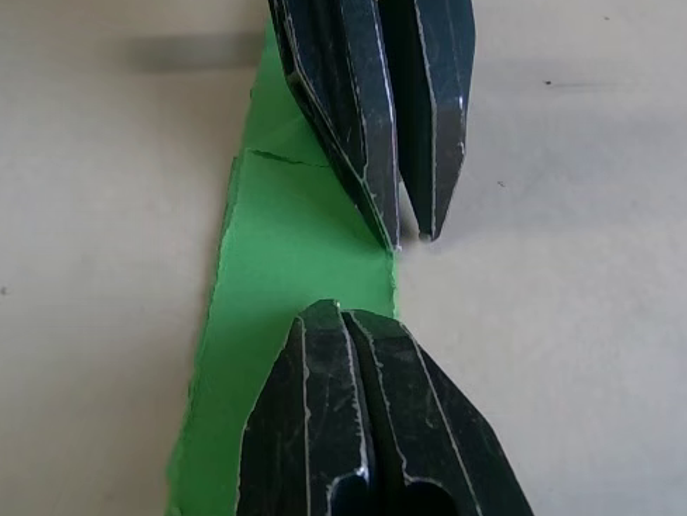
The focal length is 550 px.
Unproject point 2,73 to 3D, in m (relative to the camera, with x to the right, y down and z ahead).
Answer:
(-0.075, -0.041, 0.115)

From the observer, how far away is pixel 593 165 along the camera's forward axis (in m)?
0.136

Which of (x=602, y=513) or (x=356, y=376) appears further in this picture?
(x=602, y=513)

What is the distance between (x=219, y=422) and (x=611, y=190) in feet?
0.339

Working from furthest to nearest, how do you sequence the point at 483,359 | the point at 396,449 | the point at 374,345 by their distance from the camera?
the point at 483,359
the point at 374,345
the point at 396,449

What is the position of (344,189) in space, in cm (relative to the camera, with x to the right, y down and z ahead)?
(0.0, -1.5, 12.0)

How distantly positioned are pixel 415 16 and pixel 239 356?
0.073 meters

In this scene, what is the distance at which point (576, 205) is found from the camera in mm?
130

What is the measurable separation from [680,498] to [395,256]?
0.066 metres

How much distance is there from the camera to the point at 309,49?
4.14 inches

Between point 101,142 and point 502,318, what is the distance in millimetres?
90

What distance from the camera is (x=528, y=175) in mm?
132

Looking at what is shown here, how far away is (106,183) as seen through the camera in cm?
10.8

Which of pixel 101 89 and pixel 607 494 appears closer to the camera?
pixel 607 494

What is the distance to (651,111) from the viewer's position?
0.149 meters

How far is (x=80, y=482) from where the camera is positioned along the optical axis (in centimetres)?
8.0

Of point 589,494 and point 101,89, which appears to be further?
point 101,89

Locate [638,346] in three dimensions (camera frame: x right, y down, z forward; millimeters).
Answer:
(59, 18, 113)

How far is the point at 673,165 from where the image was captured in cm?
14.1

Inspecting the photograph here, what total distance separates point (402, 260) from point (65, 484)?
0.072 m

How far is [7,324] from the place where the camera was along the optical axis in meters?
0.090

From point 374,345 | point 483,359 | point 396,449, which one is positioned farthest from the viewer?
point 483,359

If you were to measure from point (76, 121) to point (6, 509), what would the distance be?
76 millimetres
